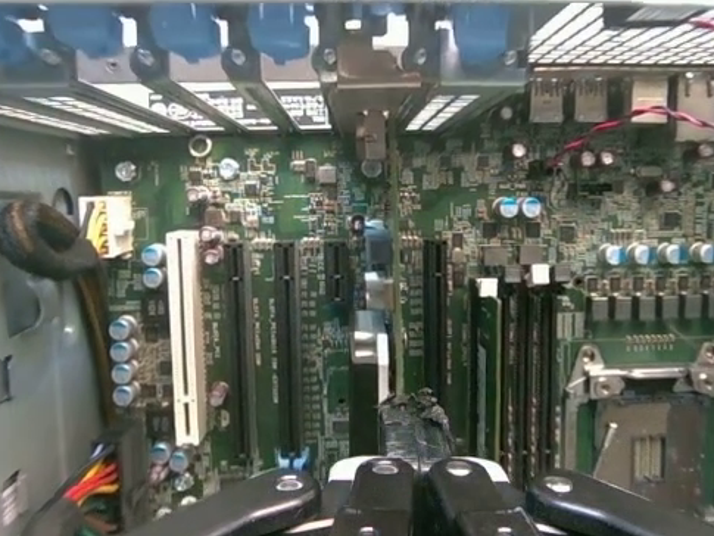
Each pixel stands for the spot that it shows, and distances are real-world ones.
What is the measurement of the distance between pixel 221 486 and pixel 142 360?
6.4 centimetres

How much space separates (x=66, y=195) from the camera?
22.9 cm

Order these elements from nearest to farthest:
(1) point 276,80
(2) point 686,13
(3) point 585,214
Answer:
(2) point 686,13, (1) point 276,80, (3) point 585,214

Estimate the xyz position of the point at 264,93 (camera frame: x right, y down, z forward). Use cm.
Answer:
(-2.4, -4.4, 14.7)

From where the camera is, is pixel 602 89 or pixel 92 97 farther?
pixel 602 89

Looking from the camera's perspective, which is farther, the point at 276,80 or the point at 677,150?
the point at 677,150

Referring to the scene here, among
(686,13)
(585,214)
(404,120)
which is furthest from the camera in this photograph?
(585,214)

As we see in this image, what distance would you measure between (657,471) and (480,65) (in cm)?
21.4

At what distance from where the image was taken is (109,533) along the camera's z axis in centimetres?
22.5

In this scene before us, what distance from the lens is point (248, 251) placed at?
0.24 metres

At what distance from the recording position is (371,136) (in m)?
0.17

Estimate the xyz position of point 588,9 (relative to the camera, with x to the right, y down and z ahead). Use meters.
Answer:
(0.058, -0.065, 0.140)

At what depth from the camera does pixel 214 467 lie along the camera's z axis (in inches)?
9.98

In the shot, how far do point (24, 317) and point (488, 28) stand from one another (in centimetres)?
17.3

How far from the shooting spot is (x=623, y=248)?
0.798 ft

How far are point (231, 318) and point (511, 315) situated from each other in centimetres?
11.7

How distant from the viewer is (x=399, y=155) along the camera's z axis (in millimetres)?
239

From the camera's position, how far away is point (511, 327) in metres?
0.24

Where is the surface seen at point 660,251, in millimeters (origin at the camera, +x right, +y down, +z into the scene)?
(130, -7, 242)

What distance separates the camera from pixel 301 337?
24.8 centimetres

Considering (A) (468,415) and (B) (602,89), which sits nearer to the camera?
(B) (602,89)

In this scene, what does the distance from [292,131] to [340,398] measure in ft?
0.37

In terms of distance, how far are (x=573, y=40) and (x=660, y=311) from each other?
132 millimetres
